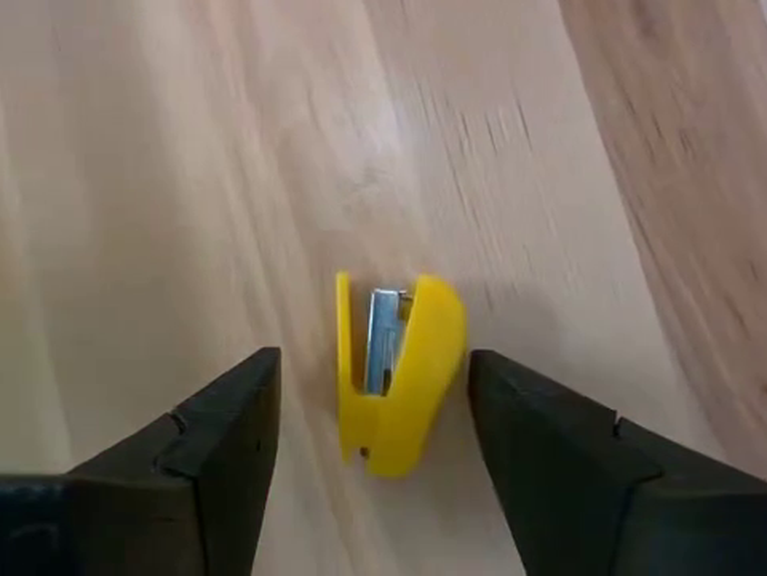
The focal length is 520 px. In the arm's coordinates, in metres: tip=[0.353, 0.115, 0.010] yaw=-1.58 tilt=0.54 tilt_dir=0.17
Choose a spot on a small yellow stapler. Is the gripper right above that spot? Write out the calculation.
Small yellow stapler: at (401, 376)
Where the gripper would land: (380, 382)
Error right in the picture ≈ 0.004 m
Error up in the picture ≈ 0.001 m
Picture right, in the arm's axes = (cos(yaw), sin(yaw)) = (cos(-1.58), sin(-1.58)) = (-0.009, -1.000)
Picture up, in the arm's axes = (-sin(yaw), cos(yaw)) = (1.000, -0.009)
Move = error right × picture right + error up × picture up = 0.004 × (-0.009, -1.000) + 0.001 × (1.000, -0.009) = (0.001, -0.004) m
Target = tip + move = (0.353, 0.115) + (0.001, -0.004) = (0.354, 0.111) m
Distance to move = √(0.001² + (-0.004)²) = 0.004 m
Lined up (within 0.02 m)? 0.004 < 0.02, so yes
